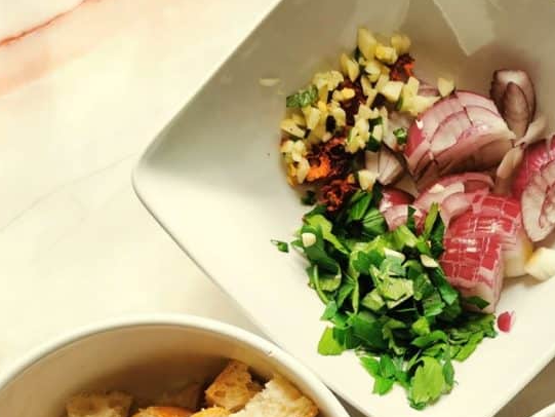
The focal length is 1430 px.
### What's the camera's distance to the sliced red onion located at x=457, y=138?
50 cm

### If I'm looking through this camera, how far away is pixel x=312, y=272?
50 cm

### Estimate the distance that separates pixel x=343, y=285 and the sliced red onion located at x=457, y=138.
6 cm

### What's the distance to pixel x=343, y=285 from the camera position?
50 cm

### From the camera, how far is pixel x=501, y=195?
51 cm

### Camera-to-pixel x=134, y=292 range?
52 cm

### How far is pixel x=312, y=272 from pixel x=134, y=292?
7 cm

